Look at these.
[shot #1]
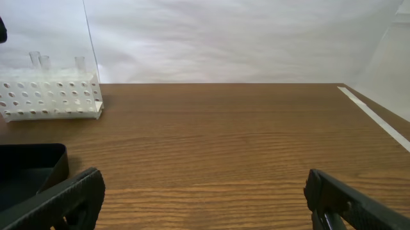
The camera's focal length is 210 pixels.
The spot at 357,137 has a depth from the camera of 44 cm.
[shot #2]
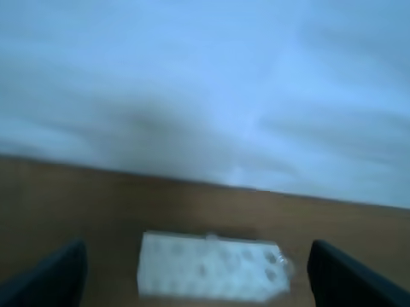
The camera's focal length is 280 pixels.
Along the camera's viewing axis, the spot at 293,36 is 29 cm out.
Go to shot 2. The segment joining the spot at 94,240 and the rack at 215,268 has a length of 20 cm.
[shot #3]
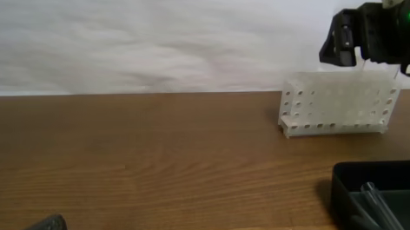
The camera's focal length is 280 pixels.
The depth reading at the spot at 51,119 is 53 cm.
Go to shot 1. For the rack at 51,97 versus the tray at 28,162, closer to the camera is the tray.
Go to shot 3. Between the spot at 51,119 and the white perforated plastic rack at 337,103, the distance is 51 cm.
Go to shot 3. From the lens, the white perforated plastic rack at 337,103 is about 45 cm away.
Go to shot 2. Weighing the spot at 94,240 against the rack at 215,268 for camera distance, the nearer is the rack at 215,268.
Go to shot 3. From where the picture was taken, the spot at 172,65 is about 61 cm away.
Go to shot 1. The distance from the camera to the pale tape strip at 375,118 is 51 cm.
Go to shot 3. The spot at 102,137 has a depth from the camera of 47 cm.
